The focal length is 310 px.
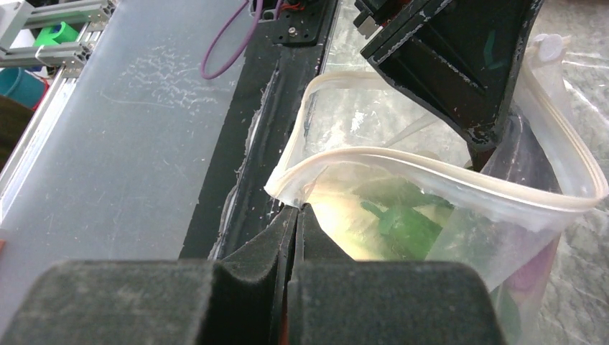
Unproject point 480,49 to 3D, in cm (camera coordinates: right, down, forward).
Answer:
(7.3, -5.2, 13.3)

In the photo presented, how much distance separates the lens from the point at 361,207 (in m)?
0.196

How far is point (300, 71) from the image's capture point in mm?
427

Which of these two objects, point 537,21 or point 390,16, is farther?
point 537,21

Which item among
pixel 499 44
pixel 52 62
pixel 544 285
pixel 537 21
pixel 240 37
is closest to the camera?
pixel 499 44

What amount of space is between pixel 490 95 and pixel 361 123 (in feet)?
0.742

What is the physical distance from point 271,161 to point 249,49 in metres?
0.198

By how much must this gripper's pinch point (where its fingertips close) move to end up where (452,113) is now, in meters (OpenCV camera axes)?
(0.078, -0.048, 0.008)

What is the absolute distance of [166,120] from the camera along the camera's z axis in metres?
0.477

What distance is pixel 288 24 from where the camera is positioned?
0.460 meters

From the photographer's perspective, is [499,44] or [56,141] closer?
[499,44]

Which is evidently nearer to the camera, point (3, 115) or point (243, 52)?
point (243, 52)

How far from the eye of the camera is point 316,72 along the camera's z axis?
41.8 centimetres

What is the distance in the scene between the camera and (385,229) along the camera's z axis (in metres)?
0.189

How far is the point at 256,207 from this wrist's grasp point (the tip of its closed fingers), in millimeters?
231

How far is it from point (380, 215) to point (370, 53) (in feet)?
0.317

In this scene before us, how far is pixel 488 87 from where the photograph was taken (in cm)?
14.1

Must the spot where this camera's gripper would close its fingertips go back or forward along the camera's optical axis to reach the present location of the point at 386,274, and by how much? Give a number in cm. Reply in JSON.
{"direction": "back", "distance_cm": 11.6}

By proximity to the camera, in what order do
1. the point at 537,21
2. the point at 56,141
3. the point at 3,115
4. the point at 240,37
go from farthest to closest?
the point at 3,115 → the point at 56,141 → the point at 240,37 → the point at 537,21

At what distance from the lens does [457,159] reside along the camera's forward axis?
313mm

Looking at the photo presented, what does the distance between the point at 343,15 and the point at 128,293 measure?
0.478m

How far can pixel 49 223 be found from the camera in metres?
0.480

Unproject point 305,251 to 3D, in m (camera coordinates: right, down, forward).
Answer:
(-0.001, 0.022, 0.086)

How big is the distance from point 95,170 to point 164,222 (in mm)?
185

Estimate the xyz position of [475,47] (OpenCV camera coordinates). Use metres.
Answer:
(0.071, -0.053, 0.133)

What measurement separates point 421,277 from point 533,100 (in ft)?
0.489

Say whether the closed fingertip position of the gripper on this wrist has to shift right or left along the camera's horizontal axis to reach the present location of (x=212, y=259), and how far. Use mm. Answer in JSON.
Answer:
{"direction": "left", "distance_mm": 107}
